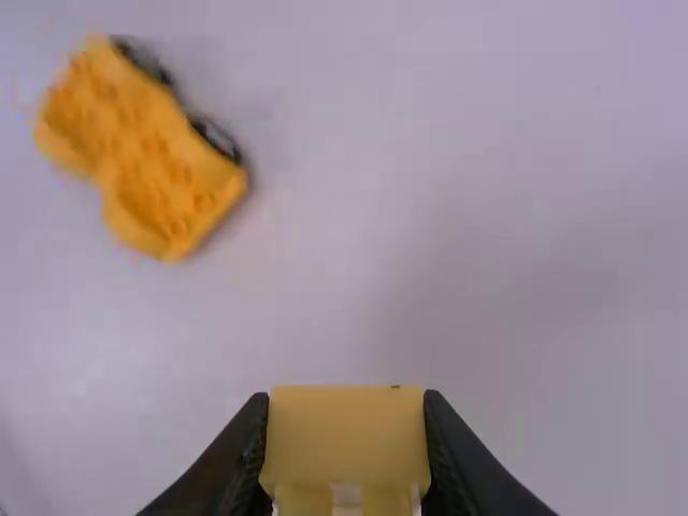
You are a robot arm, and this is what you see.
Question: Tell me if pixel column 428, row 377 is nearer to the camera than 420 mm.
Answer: yes

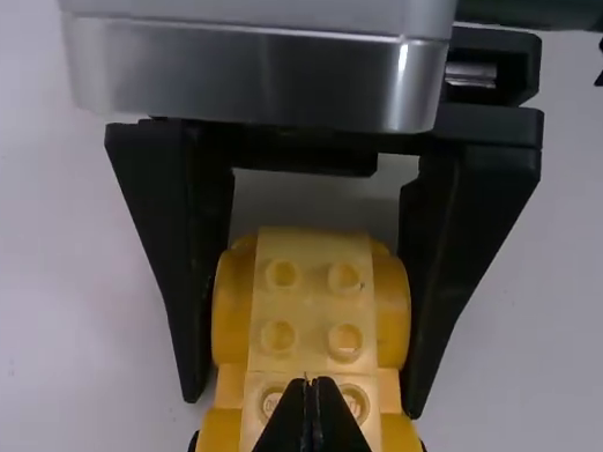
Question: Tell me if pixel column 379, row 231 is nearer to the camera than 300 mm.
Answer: yes

